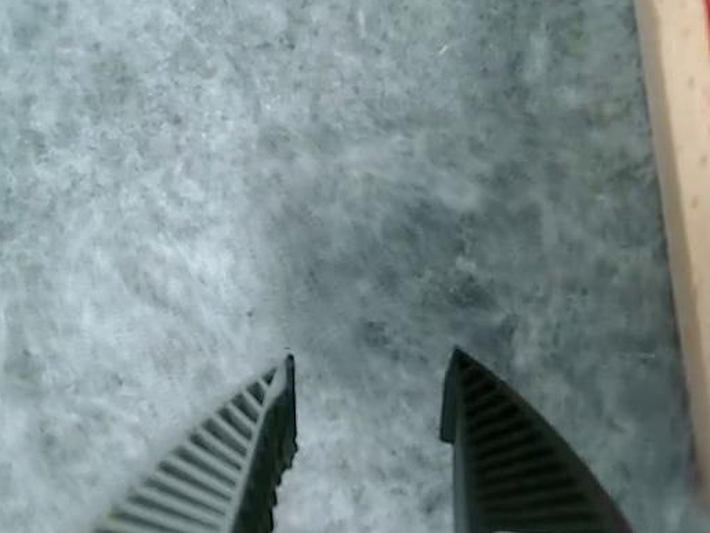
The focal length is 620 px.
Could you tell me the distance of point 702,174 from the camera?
12.1 centimetres

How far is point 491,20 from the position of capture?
0.131 meters

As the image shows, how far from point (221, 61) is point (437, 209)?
0.184 ft

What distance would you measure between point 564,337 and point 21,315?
121 mm

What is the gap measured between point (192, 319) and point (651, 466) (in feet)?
0.344

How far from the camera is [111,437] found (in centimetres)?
14.4

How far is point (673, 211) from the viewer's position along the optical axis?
12.6 cm

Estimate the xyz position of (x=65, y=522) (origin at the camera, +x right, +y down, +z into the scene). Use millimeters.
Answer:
(-68, 60, 146)

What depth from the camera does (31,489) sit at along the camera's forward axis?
0.480 feet

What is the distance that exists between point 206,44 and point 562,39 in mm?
75

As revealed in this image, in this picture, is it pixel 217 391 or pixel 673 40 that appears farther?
pixel 217 391

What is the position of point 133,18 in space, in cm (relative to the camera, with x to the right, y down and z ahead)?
(-4.8, -5.3, 13.7)

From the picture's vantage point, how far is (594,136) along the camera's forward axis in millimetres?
130

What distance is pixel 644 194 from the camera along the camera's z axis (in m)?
0.130

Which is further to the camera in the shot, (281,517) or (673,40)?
(281,517)

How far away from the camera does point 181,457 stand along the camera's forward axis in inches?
3.75

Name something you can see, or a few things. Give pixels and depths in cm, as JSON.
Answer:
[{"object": "square wooden tray", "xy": [678, 228], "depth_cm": 12.5}]
